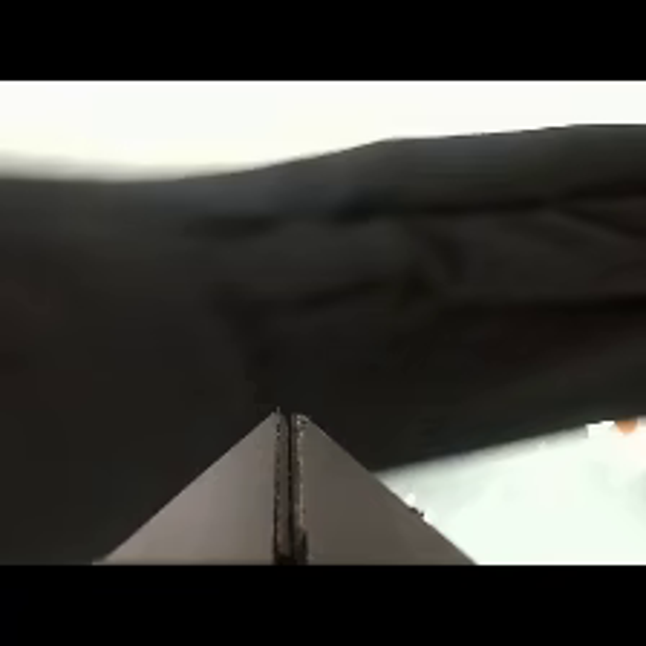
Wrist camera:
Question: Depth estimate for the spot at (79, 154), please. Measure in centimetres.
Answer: 31.1 centimetres.

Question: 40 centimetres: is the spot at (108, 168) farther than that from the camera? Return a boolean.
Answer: False

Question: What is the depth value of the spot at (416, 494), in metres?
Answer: 0.431 metres.

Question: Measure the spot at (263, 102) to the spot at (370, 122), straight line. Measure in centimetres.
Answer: 7.9 centimetres.

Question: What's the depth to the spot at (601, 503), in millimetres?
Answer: 565 millimetres.

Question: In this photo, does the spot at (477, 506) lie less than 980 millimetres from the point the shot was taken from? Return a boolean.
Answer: True

